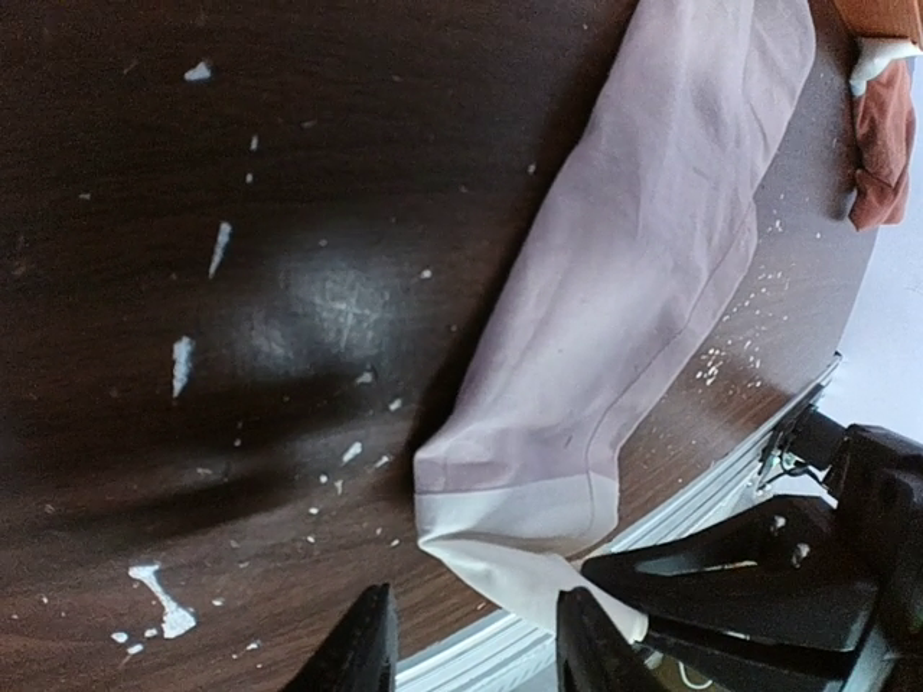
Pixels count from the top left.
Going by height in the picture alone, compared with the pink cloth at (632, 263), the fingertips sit lower.
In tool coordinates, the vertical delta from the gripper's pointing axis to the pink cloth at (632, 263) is 57 millimetres up.
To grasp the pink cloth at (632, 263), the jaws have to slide right.
